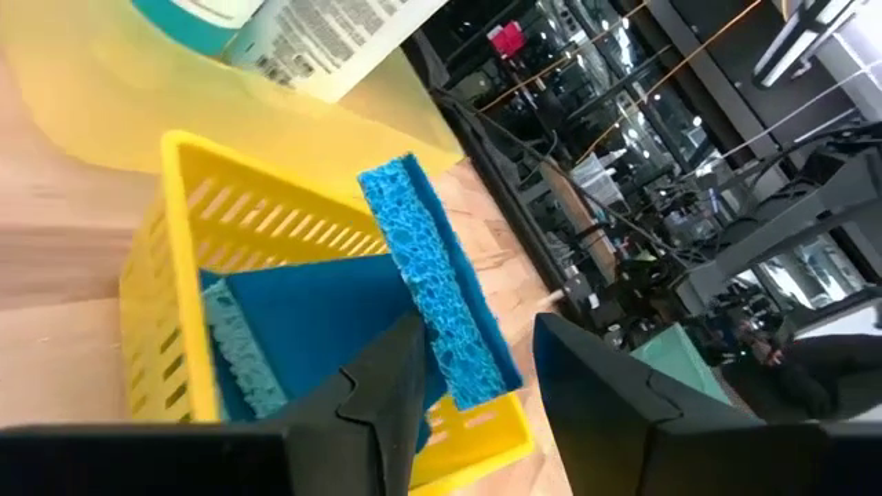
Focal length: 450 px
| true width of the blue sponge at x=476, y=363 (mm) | 15 |
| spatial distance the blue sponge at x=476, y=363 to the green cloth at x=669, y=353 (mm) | 385 |
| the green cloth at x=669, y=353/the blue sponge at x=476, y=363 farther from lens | green cloth |
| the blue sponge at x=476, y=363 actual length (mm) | 61 |
